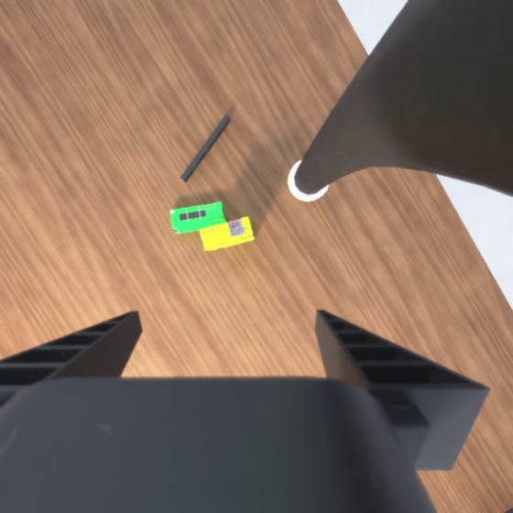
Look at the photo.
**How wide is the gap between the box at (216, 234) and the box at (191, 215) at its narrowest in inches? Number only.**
0.3

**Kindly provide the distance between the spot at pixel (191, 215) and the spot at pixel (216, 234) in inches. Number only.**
5.1

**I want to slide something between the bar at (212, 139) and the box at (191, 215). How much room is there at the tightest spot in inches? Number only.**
2.3

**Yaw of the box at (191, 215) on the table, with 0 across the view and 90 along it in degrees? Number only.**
10

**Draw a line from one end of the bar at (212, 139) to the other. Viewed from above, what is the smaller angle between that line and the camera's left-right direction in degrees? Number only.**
53

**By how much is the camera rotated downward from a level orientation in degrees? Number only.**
87

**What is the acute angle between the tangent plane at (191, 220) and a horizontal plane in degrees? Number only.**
0

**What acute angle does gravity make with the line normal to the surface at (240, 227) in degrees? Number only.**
0

